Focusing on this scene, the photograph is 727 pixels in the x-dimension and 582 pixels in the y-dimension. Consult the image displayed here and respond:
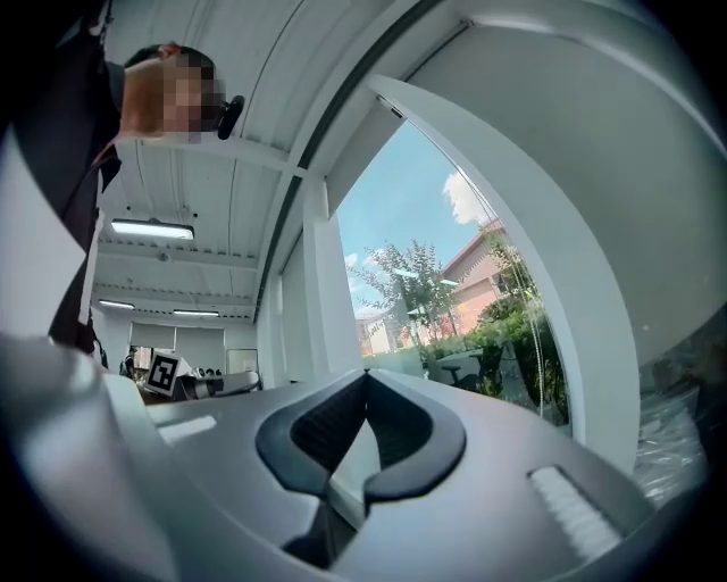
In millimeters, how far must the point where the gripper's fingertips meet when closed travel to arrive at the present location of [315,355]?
832

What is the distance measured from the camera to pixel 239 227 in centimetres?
188.9

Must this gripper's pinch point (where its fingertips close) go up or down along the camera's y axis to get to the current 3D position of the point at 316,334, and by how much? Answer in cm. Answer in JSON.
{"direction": "down", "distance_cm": 18.7}

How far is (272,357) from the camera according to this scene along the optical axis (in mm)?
1974

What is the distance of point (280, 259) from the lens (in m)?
2.281

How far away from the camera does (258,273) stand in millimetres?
2597

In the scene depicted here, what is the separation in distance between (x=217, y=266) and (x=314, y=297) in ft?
8.091

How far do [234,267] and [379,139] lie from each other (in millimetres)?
2724

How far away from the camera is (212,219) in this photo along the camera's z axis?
5.354 ft

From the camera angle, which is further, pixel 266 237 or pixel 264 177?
pixel 266 237

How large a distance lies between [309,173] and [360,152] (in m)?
0.642

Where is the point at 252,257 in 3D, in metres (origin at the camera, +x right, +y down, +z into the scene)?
(-1.894, -0.498, 2.481)

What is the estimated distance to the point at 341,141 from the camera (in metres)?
1.079

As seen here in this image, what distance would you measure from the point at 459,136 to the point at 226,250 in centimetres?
305.0

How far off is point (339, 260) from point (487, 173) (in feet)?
2.859

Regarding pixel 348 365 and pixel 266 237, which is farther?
pixel 266 237

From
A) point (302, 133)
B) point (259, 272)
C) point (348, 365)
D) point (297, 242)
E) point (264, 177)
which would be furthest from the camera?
point (259, 272)

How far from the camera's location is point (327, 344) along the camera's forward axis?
769 millimetres

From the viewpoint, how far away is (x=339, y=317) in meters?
0.860

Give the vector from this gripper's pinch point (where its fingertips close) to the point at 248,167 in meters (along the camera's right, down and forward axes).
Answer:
(-1.172, -1.230, 1.169)

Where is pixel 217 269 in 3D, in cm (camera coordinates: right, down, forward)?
(-267.2, -31.8, 246.1)

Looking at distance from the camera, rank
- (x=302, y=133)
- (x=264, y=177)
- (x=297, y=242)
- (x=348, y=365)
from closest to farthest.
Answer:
(x=348, y=365) < (x=302, y=133) < (x=264, y=177) < (x=297, y=242)

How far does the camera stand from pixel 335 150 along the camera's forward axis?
114.0cm

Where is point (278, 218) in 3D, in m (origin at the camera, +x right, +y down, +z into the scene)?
(-1.060, -0.816, 1.818)

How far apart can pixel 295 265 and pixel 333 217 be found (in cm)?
96.3
